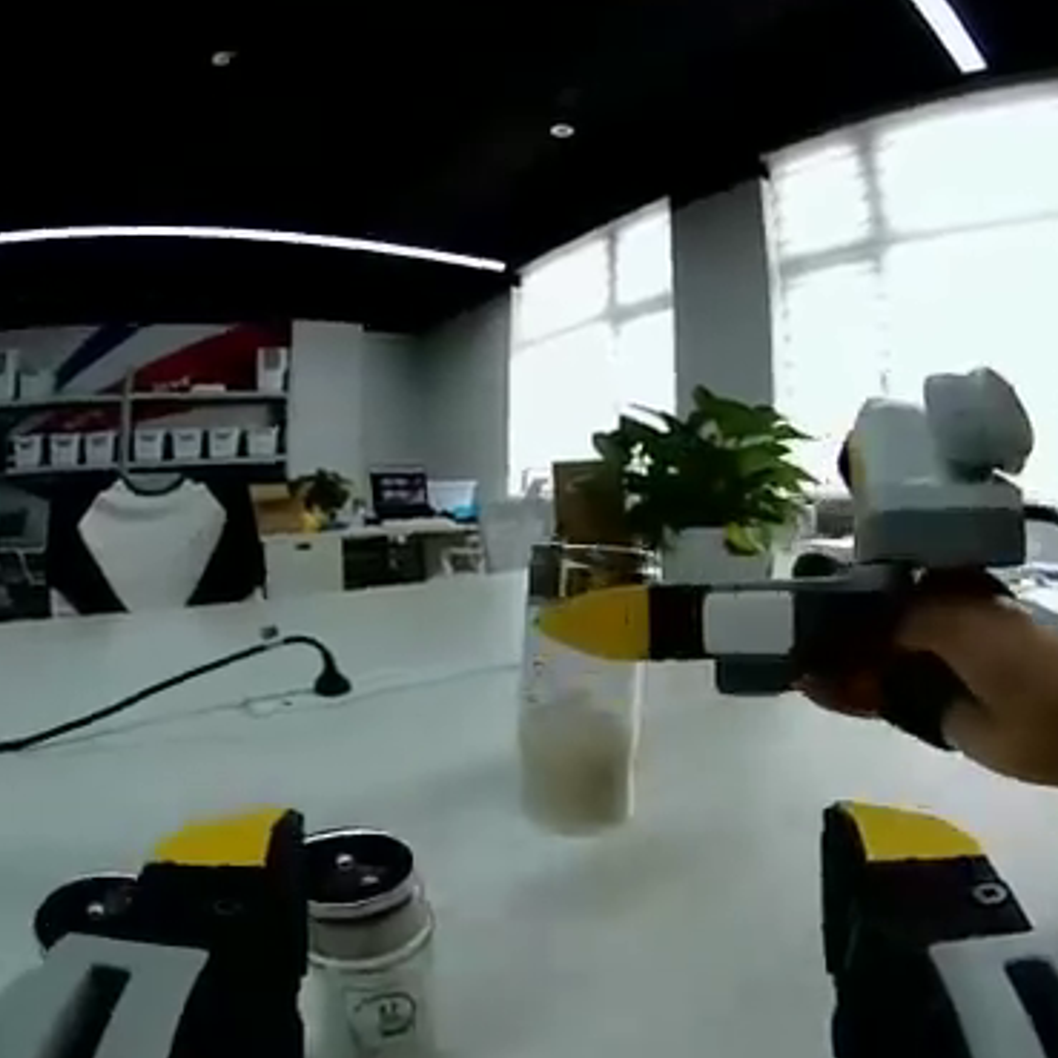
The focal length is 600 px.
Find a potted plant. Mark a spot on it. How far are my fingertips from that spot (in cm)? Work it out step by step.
Where the fingertips would meet: pixel (557, 783), depth ≈ 12.4 cm
Potted plant: pixel (712, 485), depth ≈ 95.1 cm
Ahead = object depth - fingertip depth = 95.1 - 12.4 = 82.7 cm
Right of the fingertips ≈ 23.3 cm
Down from the fingertips ≈ -15.5 cm
Straight-line distance = √(ahead² + right² + down²) = √(82.7² + 23.3² + (-15.5)²) = 87.3 cm
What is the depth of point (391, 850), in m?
0.16
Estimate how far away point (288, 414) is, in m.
4.54
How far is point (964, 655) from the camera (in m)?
0.17
